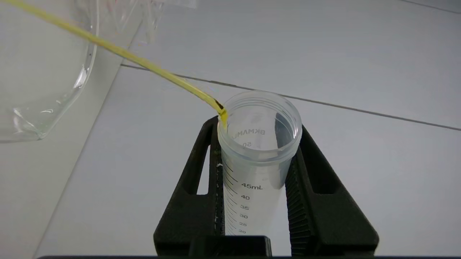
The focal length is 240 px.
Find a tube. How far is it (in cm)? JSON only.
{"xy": [251, 180], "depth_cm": 13.7}
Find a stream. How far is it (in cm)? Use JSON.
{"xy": [125, 55], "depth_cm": 37.3}
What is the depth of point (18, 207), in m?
0.214
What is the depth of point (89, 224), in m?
0.272
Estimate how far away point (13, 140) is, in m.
0.195
